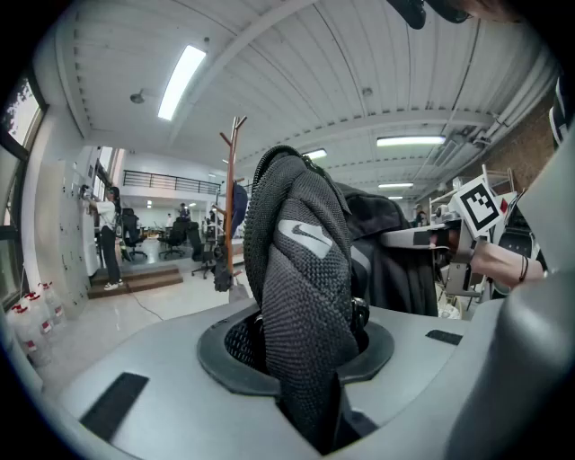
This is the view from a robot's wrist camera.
Prompt: What distance is the spot at pixel [295, 114] from the camera at?
Response: The camera is 6.0 feet from the spot at pixel [295, 114].

Prompt: How far away does the spot at pixel [263, 115] sit from the point where this was shot?
Response: Close to 6.0 feet.

Prompt: Looking at this photo, what's the depth of the spot at pixel [399, 167]?
Response: About 10.4 feet from the camera.

Prompt: Find the distance between the spot at pixel [345, 174] and the camera.
Response: That's 14.0 feet.

